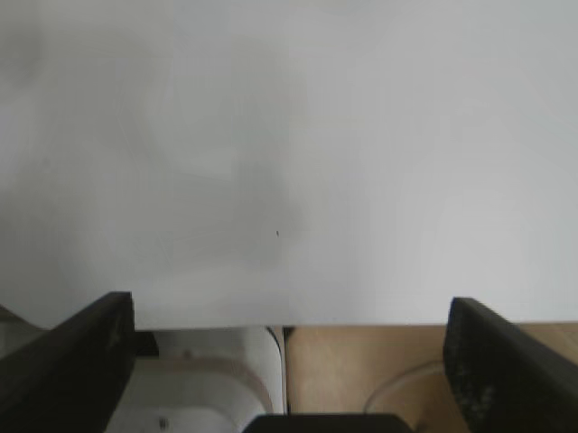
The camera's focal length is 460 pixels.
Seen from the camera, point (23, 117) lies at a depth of 280 mm.
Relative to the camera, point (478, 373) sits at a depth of 104 mm.
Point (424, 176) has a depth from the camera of 275 mm.
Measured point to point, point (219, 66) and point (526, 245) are 210 mm apart.
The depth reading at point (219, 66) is 279 mm.
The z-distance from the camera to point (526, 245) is 272 mm.
